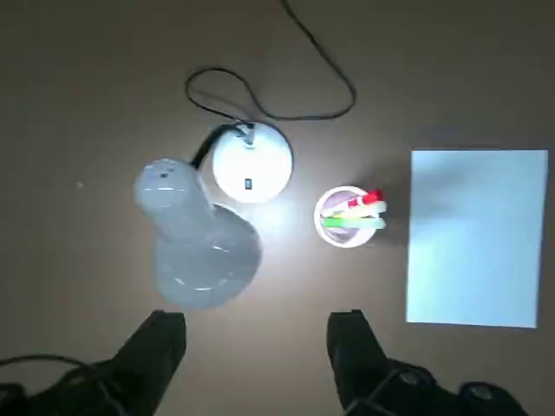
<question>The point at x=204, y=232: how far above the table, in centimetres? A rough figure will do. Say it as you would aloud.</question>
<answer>Thirty centimetres.</answer>
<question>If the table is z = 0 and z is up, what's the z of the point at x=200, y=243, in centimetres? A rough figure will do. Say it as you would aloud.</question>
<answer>Thirty centimetres.</answer>
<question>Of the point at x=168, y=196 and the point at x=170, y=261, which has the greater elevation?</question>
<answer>The point at x=168, y=196.</answer>
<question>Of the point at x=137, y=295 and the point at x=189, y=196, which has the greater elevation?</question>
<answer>The point at x=189, y=196.</answer>
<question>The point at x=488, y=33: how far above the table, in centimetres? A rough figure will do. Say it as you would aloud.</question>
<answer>Zero centimetres.</answer>
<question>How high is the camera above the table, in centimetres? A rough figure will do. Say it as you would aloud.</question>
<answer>Fifty-eight centimetres.</answer>
